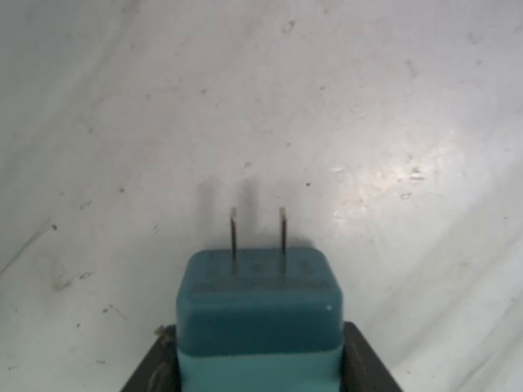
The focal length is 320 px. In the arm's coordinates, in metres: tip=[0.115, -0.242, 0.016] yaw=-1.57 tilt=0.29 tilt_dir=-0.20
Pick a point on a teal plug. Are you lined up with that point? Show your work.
Teal plug: at (258, 314)
Spot straight below the gripper: (250, 336)
Error right in the image ~ 0.001 m
Error up in the image ~ 0.021 m
Image right, in the arm's axes = (cos(yaw), sin(yaw)) = (cos(-1.57), sin(-1.57)) = (0.001, -1.000)
Image up, in the arm's axes = (-sin(yaw), cos(yaw)) = (1.000, 0.001)
Move = error right * image right + error up * image up = 0.001 * (0.001, -1.000) + 0.021 * (1.000, 0.001) = (0.021, -0.001) m
Target = tip + move = (0.115, -0.242) + (0.021, -0.001) = (0.136, -0.243) m
Distance to move = sqrt(0.021**2 + (-0.001)**2) = 0.021 m
Lined up (within 0.02 m)? 0.021 >= 0.02, so no
